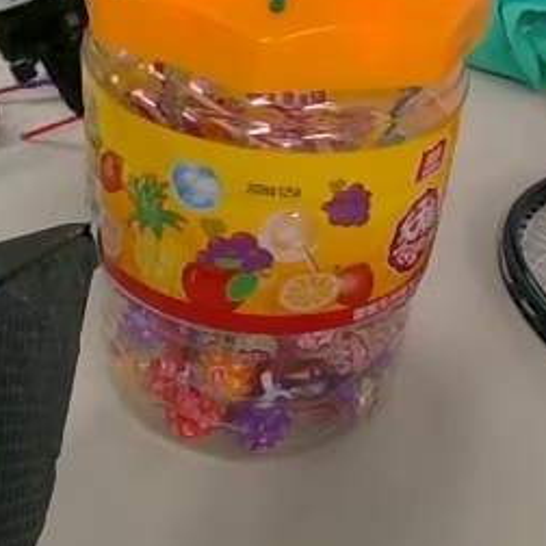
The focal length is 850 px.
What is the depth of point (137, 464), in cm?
34.3
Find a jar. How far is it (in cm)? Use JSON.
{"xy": [269, 222], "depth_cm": 29.0}
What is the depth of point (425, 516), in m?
0.338
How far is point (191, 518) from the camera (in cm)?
32.5
